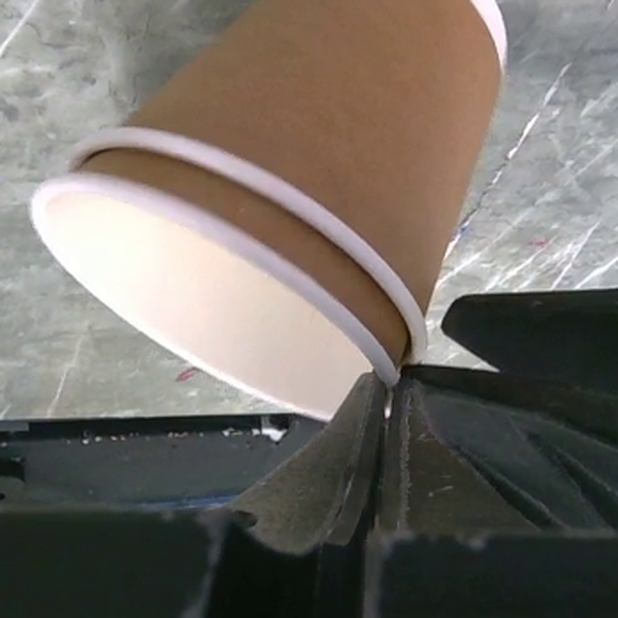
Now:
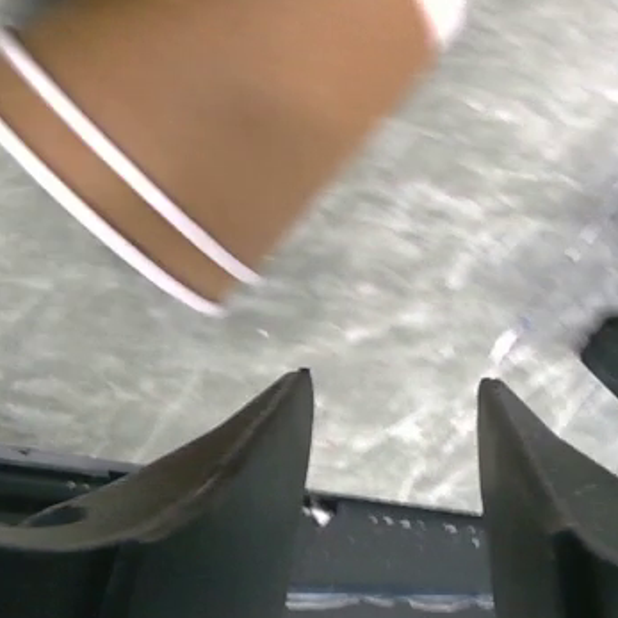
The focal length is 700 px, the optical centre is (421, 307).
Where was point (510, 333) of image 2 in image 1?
[452, 246]
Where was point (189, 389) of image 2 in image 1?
[80, 347]
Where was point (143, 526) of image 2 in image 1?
on the gripper
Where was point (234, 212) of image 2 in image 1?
moved
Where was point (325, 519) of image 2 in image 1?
[278, 436]
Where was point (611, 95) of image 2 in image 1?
out of view
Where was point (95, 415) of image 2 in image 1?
out of view
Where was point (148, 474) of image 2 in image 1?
on the gripper
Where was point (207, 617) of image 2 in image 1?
on the gripper
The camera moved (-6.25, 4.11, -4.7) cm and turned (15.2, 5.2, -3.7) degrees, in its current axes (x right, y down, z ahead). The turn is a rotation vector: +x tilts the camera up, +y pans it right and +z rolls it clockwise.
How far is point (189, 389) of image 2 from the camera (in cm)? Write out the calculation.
Match in image 1: (80, 347)
Lens distortion: small
With the camera's turn undone = (80, 347) rotated by (-15.2, -5.2, 3.7) degrees = (-31, 521)
Shift in x = -31 - 189 = -220 px
Pixels from centre = -31 - 421 = -452 px
Depth = (focal length * move right - pixels from centre * move ahead) / shift = (700 * (-6.25) - (-452) * (-4.7)) / (-220) = (-4375 - 2124.4) / (-220) = -6499.4 / (-220) = 29.5 cm
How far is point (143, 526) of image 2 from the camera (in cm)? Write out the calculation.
Match in image 1: it moves with the camera, so can't triangulate
Estimated depth ~ 7.0 cm
